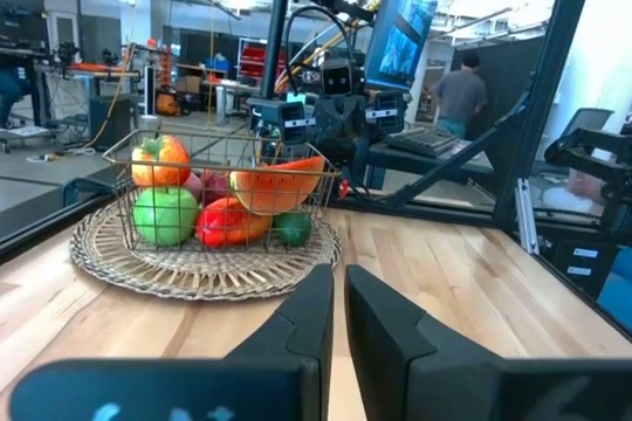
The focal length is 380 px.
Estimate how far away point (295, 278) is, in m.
0.370
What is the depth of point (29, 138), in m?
2.960
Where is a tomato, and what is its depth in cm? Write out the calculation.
Position in the image: (227, 226)
Opposite edges: (197, 222), (270, 222)
Size in the image = 270 − 197 = 73 px
Physical size ≈ 7.9 cm
Distance = focal length × physical size / size in the image = 380 × 7.9 / 73 = 41.1 cm
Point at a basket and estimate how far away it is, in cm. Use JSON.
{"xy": [238, 200], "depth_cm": 41.1}
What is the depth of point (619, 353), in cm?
32.5
